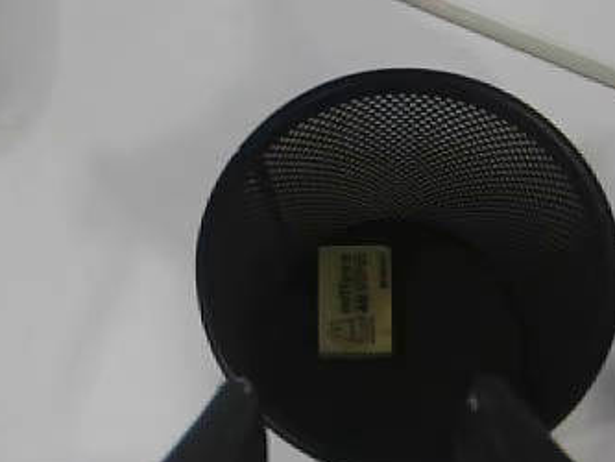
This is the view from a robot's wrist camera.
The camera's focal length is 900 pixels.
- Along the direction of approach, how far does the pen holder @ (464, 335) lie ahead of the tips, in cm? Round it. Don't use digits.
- thirteen centimetres
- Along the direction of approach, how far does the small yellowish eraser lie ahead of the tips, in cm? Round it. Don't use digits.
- thirteen centimetres
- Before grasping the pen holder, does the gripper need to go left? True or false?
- false
